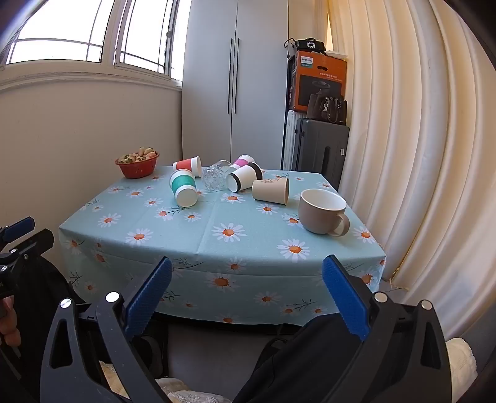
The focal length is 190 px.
[request] Would light from a torch held at the black-banded cup seen at (243, 177) have to travel right or left across the picture to reach the taupe mug?
a. right
b. left
[reply] a
[request] If you sort the teal-banded cup seen at (183, 188) and the tan cup seen at (270, 190) by x ascending, which is at index 0, the teal-banded cup seen at (183, 188) or the tan cup seen at (270, 190)?
a. the tan cup
b. the teal-banded cup
[reply] b
[request] If the only one of the taupe mug and the black-banded cup seen at (243, 177) left unmoved is the one nearest the lens, is the taupe mug left unmoved?
a. no
b. yes
[reply] b
[request] When the taupe mug is spotted before the black-banded cup seen at (243, 177) during a straight side-to-side glance across the photo, toward which side, left or right, is the glance moving?
a. left
b. right
[reply] a
[request] Would moving the teal-banded cup seen at (183, 188) rightward in the camera view bring it horizontally closer to the tan cup seen at (270, 190)?
a. no
b. yes
[reply] b
